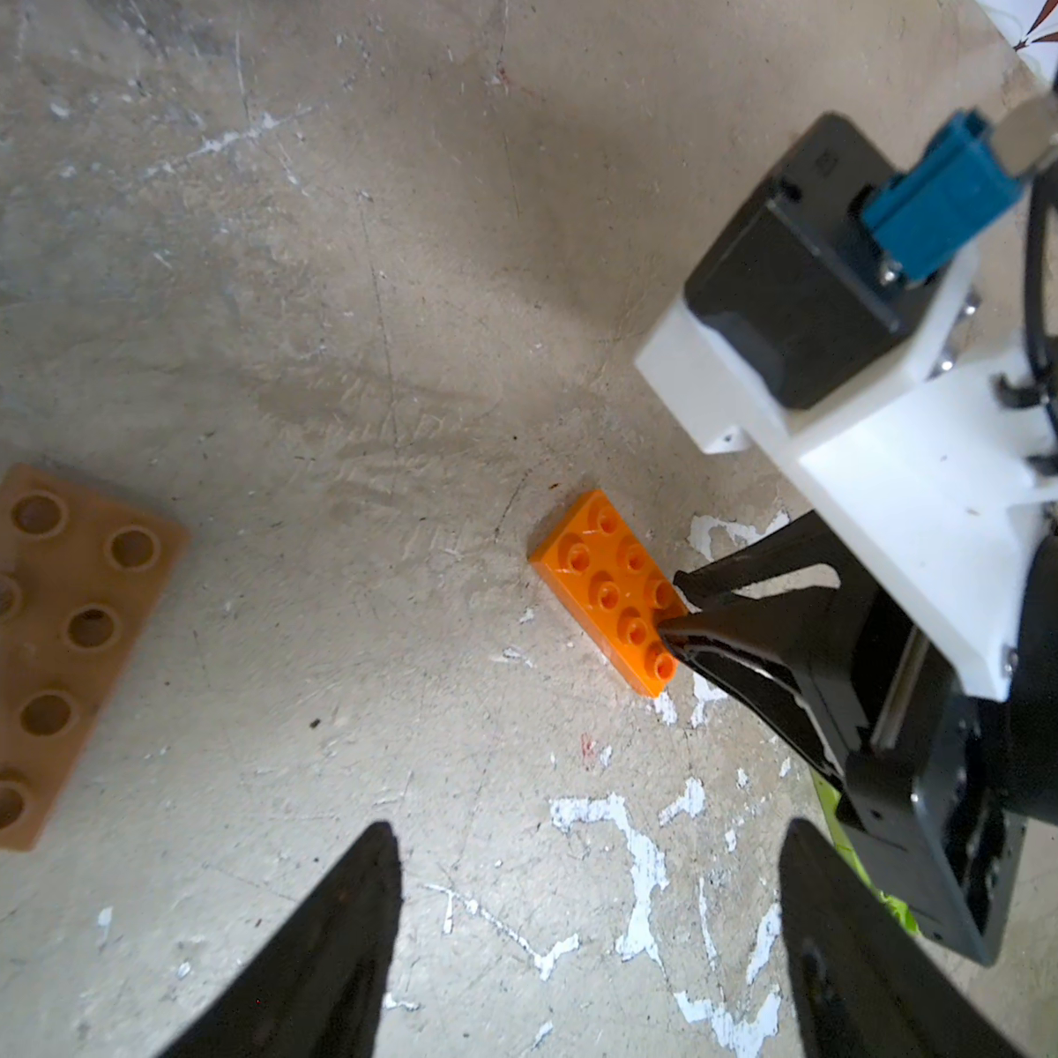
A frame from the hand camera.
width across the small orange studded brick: 33 mm.
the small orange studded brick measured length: 61 mm.
